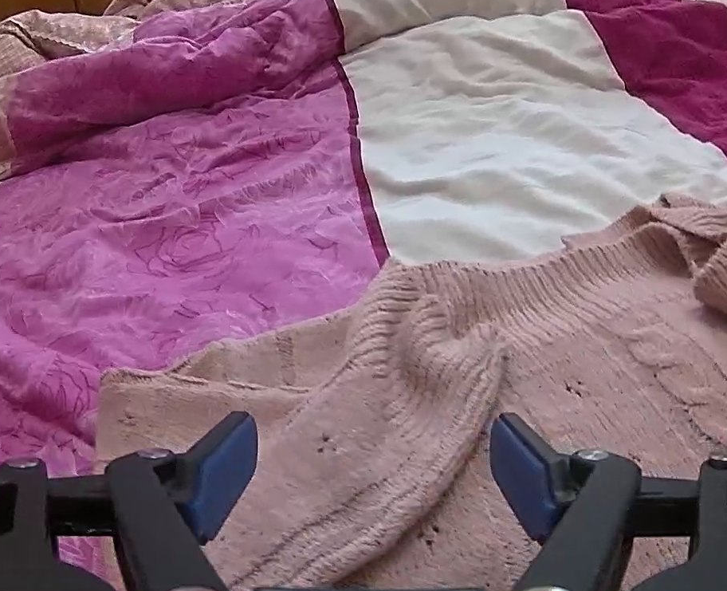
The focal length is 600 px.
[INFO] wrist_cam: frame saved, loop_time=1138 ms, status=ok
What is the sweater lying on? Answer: The sweater is lying on a purple and white quilt.
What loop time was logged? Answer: The logged loop time was 1138 ms.
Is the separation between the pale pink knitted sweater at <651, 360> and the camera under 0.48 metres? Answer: yes
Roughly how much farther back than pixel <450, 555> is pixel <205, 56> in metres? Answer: 0.400
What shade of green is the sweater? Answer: It's pale pink, not green.
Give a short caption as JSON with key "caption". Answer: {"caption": "A pale pink knitted sweater spread on a purple and white quilt, seen between two gripper fingers"}
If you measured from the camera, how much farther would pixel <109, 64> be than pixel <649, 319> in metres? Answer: 0.316
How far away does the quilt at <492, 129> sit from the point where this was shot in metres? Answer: 0.490
